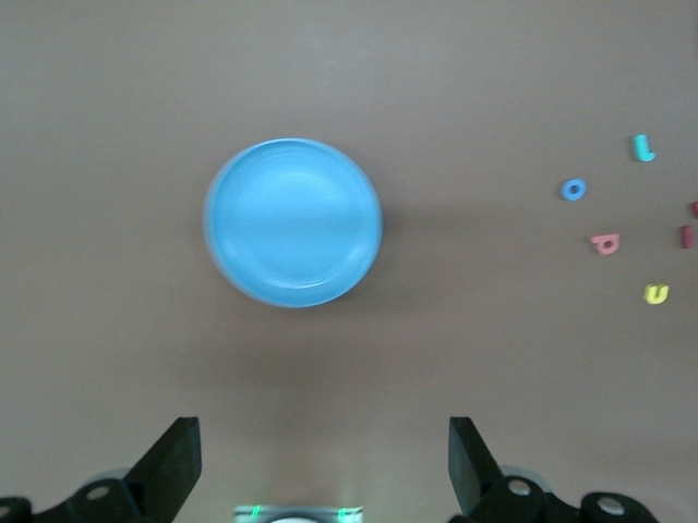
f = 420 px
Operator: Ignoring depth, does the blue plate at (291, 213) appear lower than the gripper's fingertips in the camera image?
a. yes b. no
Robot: b. no
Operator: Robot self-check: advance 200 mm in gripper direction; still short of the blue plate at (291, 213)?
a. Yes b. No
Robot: a. Yes
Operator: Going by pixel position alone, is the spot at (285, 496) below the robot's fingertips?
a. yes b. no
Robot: a. yes
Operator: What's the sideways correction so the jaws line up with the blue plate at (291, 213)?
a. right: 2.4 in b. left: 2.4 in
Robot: b. left: 2.4 in
